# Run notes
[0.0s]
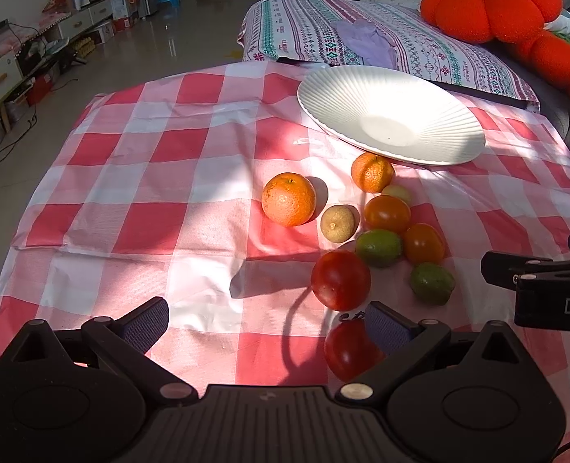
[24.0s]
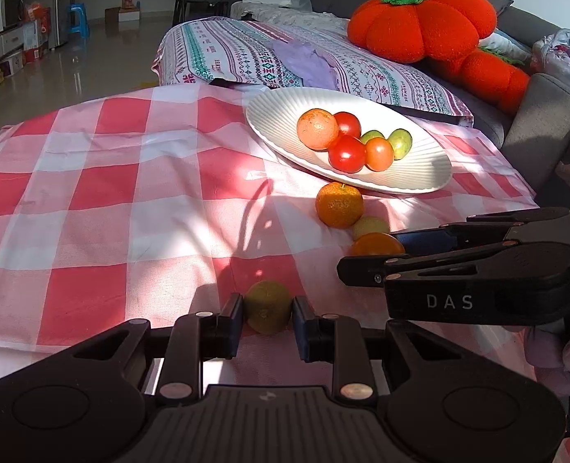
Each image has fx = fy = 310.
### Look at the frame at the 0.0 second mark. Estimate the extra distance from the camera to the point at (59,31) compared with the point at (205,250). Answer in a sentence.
Seen from the camera, the point at (59,31) lies further off than the point at (205,250) by about 1032 millimetres.

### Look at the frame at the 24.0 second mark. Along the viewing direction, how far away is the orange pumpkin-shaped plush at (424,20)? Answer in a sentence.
The depth of the orange pumpkin-shaped plush at (424,20) is 456 millimetres.

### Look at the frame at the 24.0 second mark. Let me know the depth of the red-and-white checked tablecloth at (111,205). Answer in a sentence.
The red-and-white checked tablecloth at (111,205) lies at roughly 203 millimetres from the camera.

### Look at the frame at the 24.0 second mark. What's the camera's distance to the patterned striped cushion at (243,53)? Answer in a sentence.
The patterned striped cushion at (243,53) has a depth from the camera of 371 millimetres.

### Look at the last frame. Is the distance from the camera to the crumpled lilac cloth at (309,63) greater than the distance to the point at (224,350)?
Yep

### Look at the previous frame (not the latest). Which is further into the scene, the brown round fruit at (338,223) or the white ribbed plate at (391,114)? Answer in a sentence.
In terms of distance to the camera, between the brown round fruit at (338,223) and the white ribbed plate at (391,114) the larger belongs to the white ribbed plate.

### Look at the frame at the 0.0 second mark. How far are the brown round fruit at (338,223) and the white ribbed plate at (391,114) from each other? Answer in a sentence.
Between the brown round fruit at (338,223) and the white ribbed plate at (391,114), the distance is 205 millimetres.

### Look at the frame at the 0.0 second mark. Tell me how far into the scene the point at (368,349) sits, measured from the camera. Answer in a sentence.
Along the camera's viewing axis, the point at (368,349) is 154 millimetres out.

